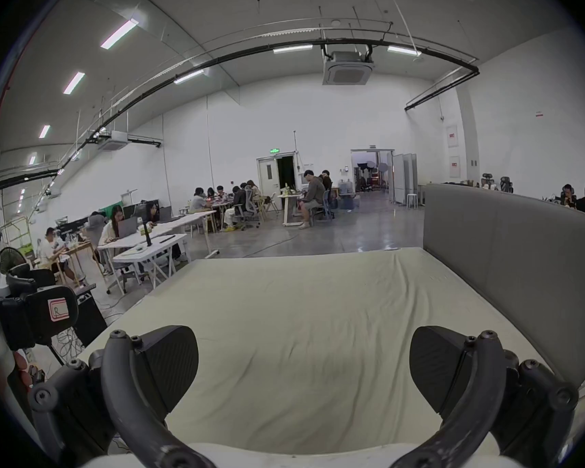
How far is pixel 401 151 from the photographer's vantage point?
603.4 centimetres

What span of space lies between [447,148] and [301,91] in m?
6.039

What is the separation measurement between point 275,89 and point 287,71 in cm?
83.9

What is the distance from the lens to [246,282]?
1131mm

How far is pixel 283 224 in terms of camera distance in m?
4.820

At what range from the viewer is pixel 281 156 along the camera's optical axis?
6.673m

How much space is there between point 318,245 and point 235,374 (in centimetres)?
268.7

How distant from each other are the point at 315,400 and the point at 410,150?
26.008 ft

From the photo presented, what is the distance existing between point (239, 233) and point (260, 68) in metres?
5.655

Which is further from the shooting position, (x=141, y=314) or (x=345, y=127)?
(x=345, y=127)

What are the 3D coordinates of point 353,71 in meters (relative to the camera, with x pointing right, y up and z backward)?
(1.135, 3.161, -2.757)

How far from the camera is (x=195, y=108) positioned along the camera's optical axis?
6420 mm

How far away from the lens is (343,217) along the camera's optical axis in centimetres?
495.7

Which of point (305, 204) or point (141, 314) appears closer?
point (141, 314)

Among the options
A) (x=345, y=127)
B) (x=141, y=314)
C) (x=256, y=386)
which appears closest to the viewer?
(x=256, y=386)

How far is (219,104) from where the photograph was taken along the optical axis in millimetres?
6307

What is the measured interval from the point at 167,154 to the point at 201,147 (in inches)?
74.79

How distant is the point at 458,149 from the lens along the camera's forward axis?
4891 millimetres

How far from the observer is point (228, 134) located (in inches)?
260.54

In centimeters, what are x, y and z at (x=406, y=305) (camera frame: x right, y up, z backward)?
(49.2, -31.3, -71.3)

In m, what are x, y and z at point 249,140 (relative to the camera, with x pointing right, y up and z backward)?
(-1.628, 3.465, -6.618)

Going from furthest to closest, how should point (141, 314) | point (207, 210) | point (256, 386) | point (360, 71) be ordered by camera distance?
point (207, 210) > point (360, 71) > point (141, 314) > point (256, 386)
